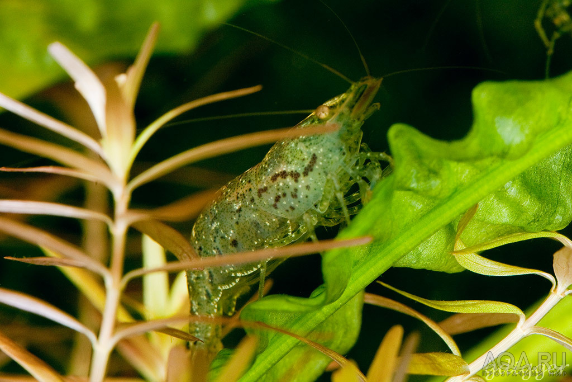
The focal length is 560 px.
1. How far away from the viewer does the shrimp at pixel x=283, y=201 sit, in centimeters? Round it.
4 cm
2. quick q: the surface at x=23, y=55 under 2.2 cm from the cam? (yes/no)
No
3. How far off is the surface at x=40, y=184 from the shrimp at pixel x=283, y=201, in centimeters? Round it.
2 cm
